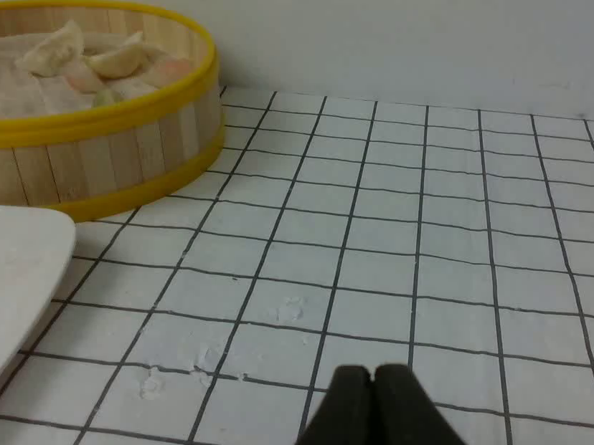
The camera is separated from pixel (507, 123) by 57.3cm.
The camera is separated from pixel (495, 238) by 42.1cm.
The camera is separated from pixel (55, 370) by 31.9cm.
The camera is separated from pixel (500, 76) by 58.2cm.
